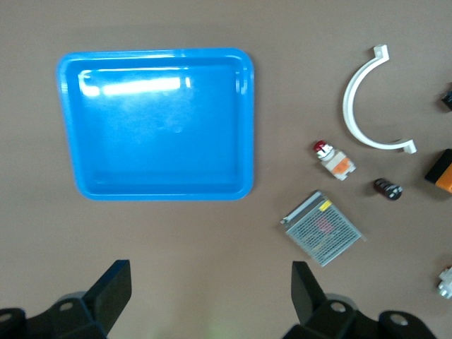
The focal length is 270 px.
> To slide the capacitor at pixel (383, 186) toward the centre of the photo, which side of it should I push, left or right?
right
> Which of left or right would make the claim 'the capacitor isn't on the gripper's ___' a lie, judging by the camera view?
right
